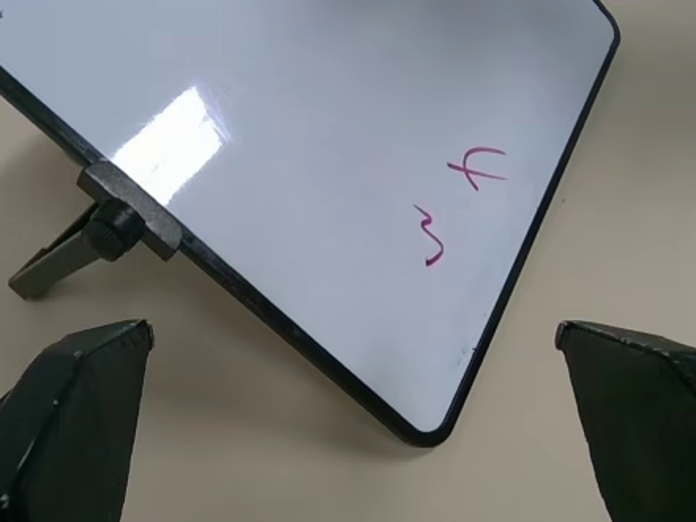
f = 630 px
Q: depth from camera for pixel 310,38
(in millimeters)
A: 226
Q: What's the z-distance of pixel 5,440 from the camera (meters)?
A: 0.060
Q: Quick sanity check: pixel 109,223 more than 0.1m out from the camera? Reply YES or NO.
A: YES
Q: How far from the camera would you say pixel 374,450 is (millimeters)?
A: 199
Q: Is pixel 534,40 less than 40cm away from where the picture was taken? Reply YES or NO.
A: YES
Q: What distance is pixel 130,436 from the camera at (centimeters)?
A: 8.9
